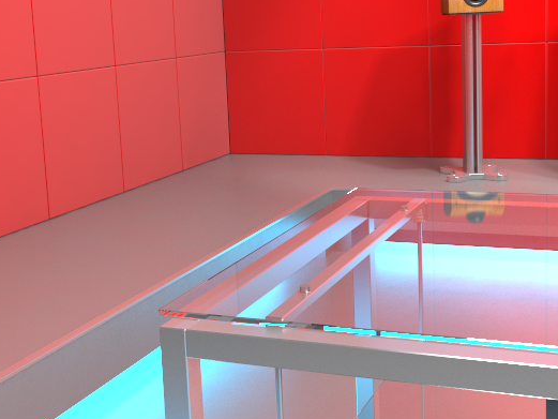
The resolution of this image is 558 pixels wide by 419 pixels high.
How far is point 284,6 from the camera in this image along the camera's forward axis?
14.4ft

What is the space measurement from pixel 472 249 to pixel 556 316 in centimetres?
22

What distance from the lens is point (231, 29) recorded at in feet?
14.8

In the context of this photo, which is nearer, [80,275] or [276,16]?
[80,275]

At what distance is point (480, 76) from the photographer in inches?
144

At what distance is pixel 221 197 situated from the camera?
3.57 m

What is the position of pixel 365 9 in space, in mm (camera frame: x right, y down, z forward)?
(391, -904, 4259)

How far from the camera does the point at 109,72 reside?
3.63 m

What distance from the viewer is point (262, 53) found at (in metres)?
4.49

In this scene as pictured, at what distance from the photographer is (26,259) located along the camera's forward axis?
9.09 ft

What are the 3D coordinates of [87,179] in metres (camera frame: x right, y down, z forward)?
(-0.71, -0.11, 3.52)

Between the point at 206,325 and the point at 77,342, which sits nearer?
the point at 206,325

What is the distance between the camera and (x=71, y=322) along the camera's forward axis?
2188mm

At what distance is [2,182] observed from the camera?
3.07 meters

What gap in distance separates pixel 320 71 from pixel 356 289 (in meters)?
3.64

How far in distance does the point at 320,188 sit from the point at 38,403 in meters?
1.89

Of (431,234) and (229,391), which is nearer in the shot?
(431,234)

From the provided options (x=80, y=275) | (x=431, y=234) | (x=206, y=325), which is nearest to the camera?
(x=206, y=325)

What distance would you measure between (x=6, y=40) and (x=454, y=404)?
7.75ft

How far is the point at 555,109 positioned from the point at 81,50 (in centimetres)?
199

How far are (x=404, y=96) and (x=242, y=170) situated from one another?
0.81m

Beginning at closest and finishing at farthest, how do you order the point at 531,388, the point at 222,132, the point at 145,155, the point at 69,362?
the point at 531,388
the point at 69,362
the point at 145,155
the point at 222,132

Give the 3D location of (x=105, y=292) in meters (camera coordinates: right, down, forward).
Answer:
(-0.44, 0.21, 2.41)
